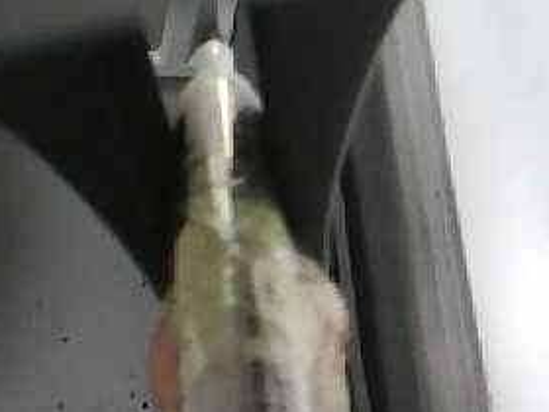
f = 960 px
Query: distance from the surface at (183, 369) to the surface at (538, 87) (cm)?
Result: ~20.8 centimetres
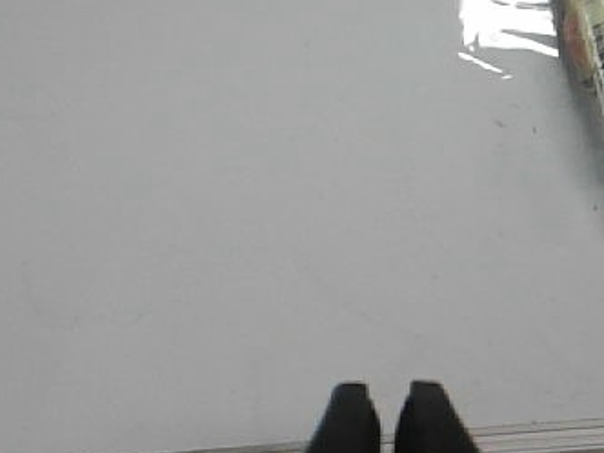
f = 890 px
Query: distance from the surface at (221, 246) to the surface at (541, 120) (cm)?
Result: ~12.1 centimetres
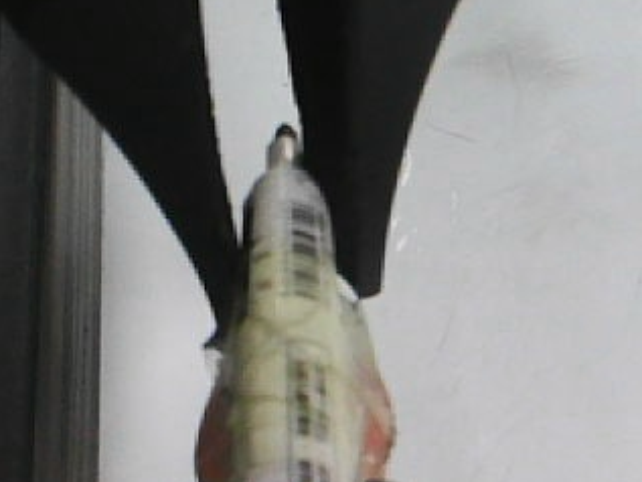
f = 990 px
Query: distance from the surface at (472, 460) to the surface at (592, 252) (cm)?
Result: ~7.5 centimetres
